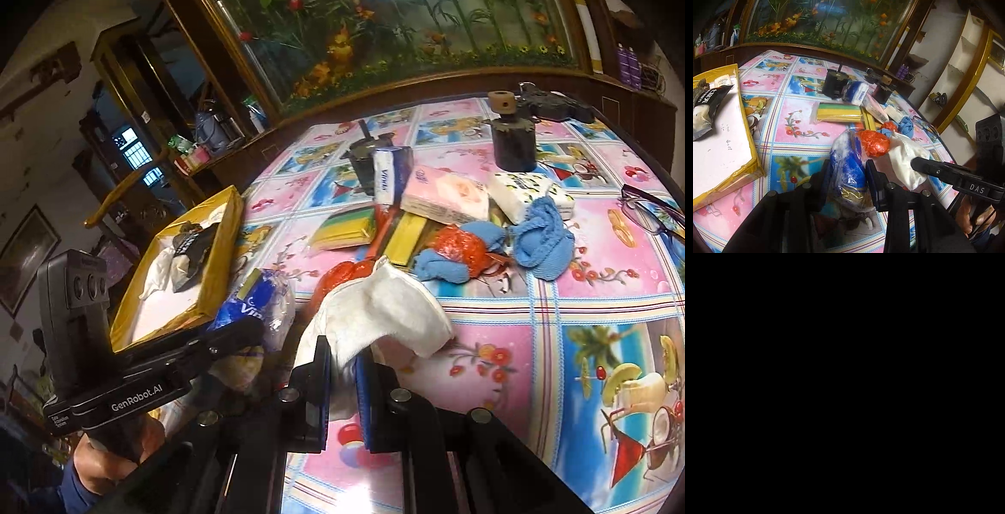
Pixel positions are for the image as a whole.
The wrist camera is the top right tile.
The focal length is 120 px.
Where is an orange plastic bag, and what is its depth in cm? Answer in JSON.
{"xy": [875, 145], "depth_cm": 17.5}
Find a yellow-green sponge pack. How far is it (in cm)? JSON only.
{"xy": [839, 112], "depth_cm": 21.9}
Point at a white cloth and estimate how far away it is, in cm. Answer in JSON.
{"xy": [905, 159], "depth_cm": 13.9}
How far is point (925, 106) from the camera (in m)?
1.27
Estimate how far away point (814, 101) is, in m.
0.26
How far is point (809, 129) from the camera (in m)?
0.20
